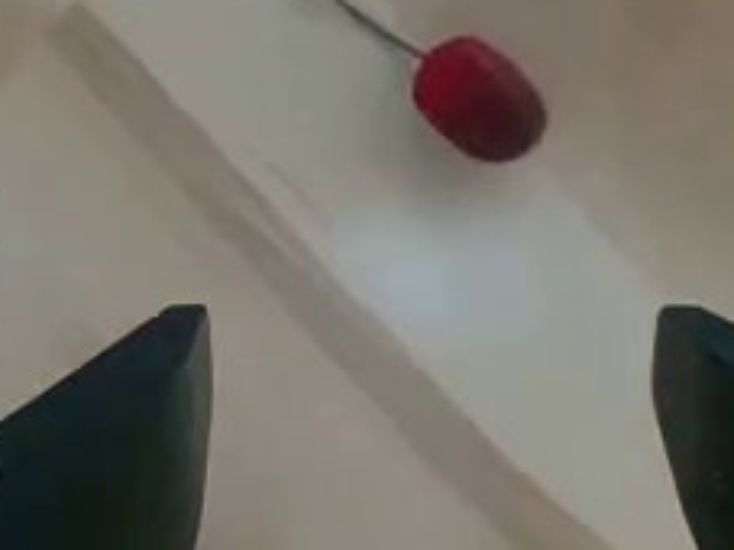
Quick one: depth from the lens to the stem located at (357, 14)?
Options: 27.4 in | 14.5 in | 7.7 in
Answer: 7.7 in
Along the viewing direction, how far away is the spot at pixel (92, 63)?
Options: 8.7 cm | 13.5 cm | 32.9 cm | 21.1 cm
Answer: 21.1 cm
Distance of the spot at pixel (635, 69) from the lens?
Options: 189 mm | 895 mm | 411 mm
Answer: 189 mm
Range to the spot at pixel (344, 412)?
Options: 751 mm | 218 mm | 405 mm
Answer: 218 mm
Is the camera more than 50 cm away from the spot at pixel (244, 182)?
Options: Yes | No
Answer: No
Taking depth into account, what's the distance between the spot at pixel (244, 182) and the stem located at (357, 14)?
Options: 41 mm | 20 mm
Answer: 41 mm
